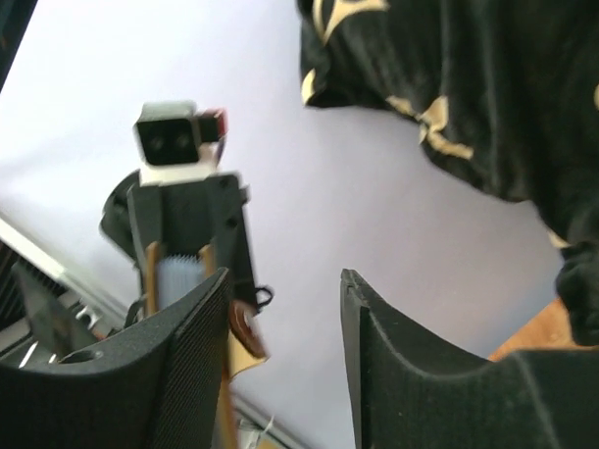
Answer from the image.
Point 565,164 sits 16 in from the camera.
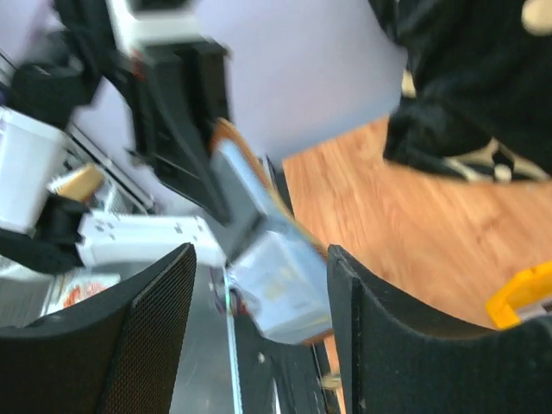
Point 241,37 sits 25 in from the camera.
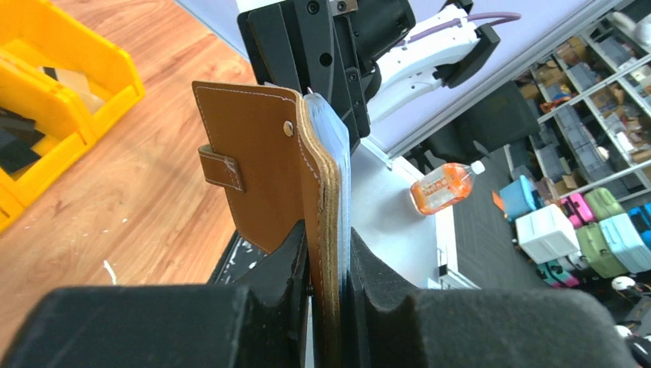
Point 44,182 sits 15 in from the camera.
